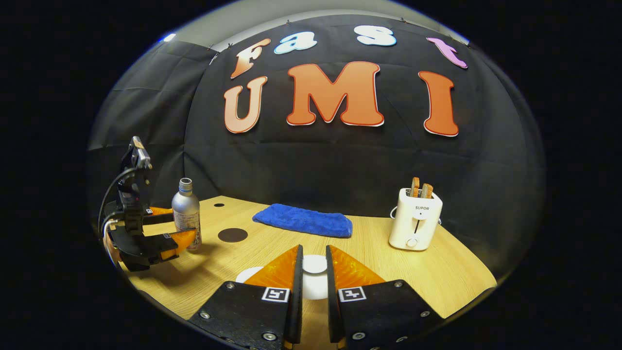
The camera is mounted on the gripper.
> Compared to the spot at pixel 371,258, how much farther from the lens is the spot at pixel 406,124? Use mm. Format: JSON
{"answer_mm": 109}
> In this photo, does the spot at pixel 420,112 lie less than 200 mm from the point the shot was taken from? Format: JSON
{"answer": false}
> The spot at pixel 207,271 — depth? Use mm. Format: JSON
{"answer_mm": 229}
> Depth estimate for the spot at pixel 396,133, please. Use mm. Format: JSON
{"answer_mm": 456}
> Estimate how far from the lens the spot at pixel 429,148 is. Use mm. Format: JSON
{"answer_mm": 414}
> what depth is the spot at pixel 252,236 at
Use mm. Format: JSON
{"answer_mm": 425}
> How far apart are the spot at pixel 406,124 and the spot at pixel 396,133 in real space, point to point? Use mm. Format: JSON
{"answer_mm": 55}
